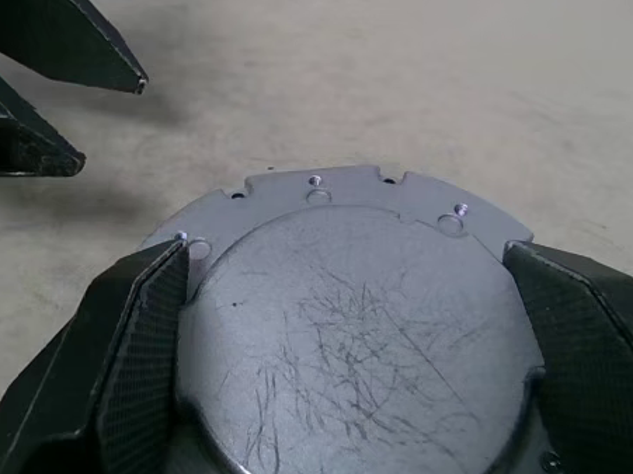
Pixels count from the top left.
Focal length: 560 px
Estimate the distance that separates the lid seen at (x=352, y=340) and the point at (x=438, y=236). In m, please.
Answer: about 0.028 m
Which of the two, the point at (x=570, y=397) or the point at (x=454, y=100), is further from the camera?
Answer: the point at (x=454, y=100)
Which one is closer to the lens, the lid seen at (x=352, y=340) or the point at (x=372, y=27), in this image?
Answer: the lid seen at (x=352, y=340)
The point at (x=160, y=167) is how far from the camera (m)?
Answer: about 0.154 m
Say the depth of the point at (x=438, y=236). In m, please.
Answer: about 0.107 m
